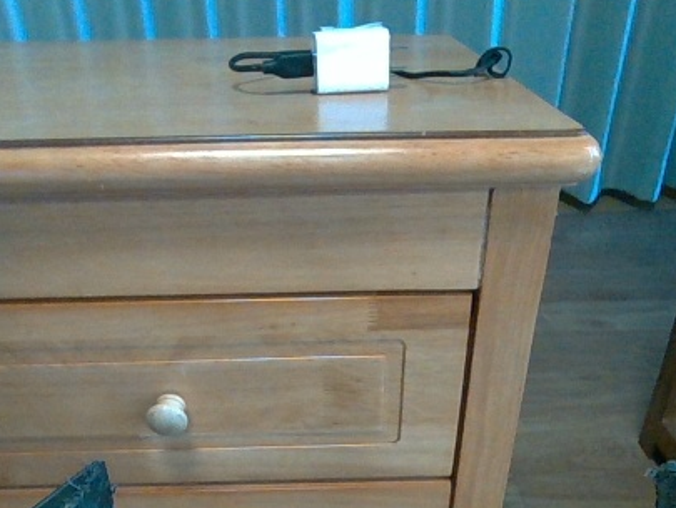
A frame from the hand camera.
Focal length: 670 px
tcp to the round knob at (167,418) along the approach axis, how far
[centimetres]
About 25.2 cm along the axis.

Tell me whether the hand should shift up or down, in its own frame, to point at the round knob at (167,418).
Go down.

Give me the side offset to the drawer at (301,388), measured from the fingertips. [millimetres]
It's 20 mm left.

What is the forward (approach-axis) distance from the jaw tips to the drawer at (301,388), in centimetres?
Approximately 27.2 cm.

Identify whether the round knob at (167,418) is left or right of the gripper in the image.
From what I can see, left.

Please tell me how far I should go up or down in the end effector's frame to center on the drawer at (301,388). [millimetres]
The gripper should go 174 mm down.

